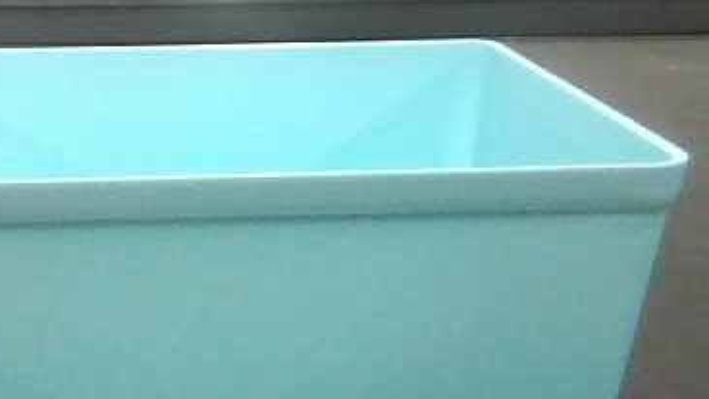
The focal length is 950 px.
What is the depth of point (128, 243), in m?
0.296
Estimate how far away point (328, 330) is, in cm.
30.6
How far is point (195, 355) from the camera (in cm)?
31.3
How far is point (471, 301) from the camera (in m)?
0.301
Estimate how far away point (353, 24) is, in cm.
106.3
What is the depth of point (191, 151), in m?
0.516
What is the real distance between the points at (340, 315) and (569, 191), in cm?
7.8
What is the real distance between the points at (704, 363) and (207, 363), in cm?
20.8
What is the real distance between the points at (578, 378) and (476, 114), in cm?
22.7
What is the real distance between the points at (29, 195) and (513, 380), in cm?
16.7
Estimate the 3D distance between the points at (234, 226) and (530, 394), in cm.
11.5
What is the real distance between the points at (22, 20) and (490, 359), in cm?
90.9
